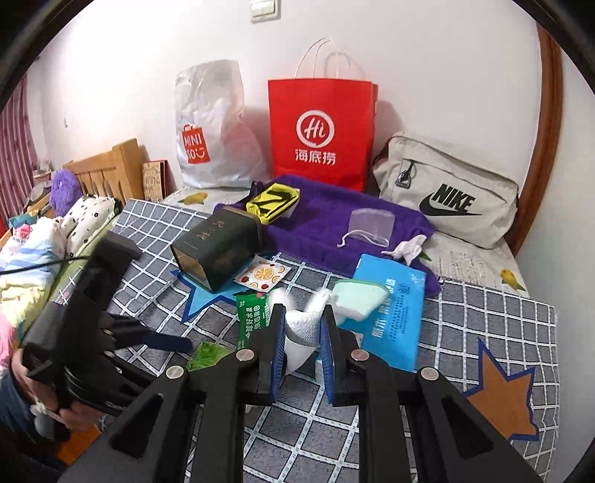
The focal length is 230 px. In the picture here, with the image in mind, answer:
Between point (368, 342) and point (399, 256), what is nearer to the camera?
point (368, 342)

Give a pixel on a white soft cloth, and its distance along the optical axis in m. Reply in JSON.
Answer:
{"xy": [298, 334], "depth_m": 0.122}

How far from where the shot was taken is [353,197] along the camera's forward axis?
471 mm

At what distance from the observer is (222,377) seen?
6.4cm

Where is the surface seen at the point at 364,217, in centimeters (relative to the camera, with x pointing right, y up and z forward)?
(12.3, 7.0, 43.7)

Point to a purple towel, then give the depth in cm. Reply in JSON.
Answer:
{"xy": [335, 223], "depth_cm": 42.8}

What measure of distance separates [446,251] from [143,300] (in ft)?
1.73

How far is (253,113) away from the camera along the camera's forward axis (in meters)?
0.57

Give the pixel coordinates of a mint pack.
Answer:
(359, 297)

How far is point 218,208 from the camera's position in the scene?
0.38 m

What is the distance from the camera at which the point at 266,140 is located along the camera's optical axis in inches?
24.34

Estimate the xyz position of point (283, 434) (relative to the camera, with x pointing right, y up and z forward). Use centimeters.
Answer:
(-1.8, -17.2, 16.7)

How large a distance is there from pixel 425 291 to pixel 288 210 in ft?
0.93

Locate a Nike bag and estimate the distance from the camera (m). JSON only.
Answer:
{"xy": [446, 193], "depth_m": 0.384}

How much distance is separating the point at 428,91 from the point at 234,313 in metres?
0.63

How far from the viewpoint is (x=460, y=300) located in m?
0.28

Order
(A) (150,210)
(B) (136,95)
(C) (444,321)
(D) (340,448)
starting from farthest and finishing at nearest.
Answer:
(B) (136,95) → (A) (150,210) → (C) (444,321) → (D) (340,448)

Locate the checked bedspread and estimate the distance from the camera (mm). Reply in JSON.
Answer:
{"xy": [483, 316], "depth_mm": 252}

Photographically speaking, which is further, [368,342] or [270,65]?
[270,65]

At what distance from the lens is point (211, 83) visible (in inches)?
14.35

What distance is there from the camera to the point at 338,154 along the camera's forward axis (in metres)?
0.46

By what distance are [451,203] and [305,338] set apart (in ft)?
1.39

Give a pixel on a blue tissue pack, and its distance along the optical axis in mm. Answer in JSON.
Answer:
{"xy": [391, 316], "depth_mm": 206}
